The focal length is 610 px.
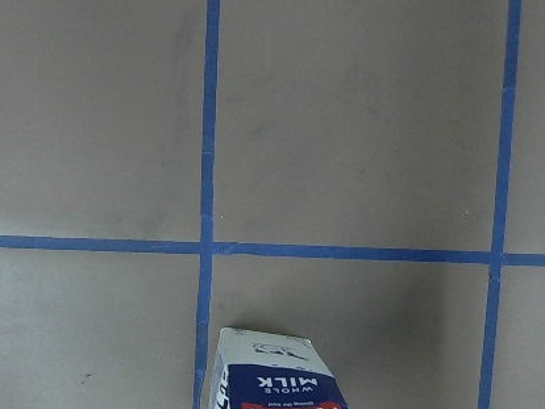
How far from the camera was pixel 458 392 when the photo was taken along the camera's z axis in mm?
518

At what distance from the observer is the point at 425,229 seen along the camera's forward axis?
0.51m

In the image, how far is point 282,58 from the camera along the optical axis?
0.49 m

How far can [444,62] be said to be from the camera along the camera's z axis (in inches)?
19.82

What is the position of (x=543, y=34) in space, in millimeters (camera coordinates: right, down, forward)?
(211, -132, 509)

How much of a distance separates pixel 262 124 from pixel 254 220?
77 millimetres

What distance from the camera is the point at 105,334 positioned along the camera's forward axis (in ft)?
1.60

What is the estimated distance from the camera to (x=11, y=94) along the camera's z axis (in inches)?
18.60

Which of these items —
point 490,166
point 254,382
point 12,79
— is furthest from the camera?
point 490,166

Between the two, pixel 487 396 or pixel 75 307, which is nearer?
pixel 75 307

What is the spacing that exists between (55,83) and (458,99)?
12.55 inches

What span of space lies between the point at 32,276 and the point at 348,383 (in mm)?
275

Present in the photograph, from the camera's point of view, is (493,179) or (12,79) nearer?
(12,79)

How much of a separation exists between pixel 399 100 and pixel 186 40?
0.574 ft

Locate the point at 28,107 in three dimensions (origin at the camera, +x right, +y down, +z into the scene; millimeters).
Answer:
(-193, -77, 474)

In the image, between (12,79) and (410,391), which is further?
(410,391)

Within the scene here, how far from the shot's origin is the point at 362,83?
19.61 inches

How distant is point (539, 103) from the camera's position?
0.51m

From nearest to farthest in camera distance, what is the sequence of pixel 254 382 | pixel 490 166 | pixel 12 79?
1. pixel 254 382
2. pixel 12 79
3. pixel 490 166

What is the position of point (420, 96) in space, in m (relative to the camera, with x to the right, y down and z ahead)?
(0.116, -0.085, 0.503)

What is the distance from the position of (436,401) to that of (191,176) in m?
0.28

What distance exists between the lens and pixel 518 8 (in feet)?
1.66

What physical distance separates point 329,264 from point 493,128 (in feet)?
0.56
